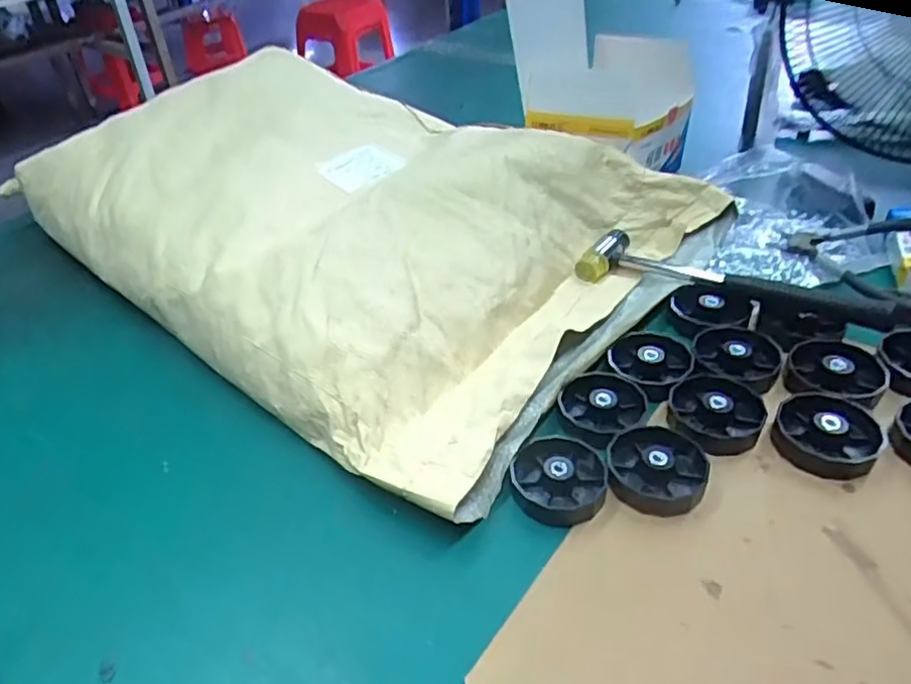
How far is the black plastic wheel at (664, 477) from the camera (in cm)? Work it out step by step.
Edge pixels: (607, 471), (710, 471)
True span ≈ 7.5 cm
Span in pixels = 710 - 607 = 103 px
Focal length ≈ 650 px
Distance = focal length * true span / span in pixels = 650 * 7.5 / 103 = 47.3 cm
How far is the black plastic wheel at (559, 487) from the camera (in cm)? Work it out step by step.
Edge pixels: (510, 481), (607, 481)
True span ≈ 7.2 cm
Span in pixels = 607 - 510 = 97 px
Distance = focal length * true span / span in pixels = 650 * 7.2 / 97 = 48.2 cm
